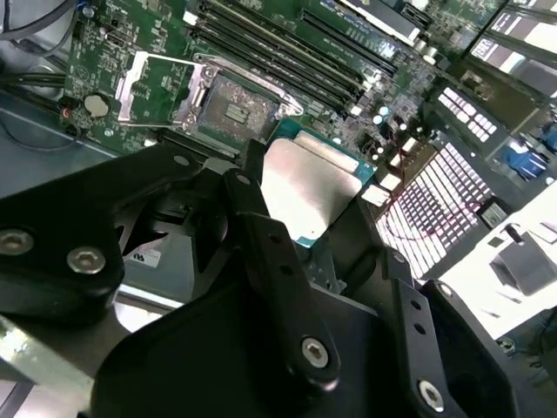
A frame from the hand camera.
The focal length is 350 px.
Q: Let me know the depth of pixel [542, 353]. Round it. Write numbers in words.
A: two hundred three centimetres
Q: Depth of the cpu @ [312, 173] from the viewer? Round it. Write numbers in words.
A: fifteen centimetres
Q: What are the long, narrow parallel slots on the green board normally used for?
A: Holding memory modules
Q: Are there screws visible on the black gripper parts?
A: Yes, several
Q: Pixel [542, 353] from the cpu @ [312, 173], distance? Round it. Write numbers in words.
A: two hundred sixty centimetres
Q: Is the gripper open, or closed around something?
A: Closed around something
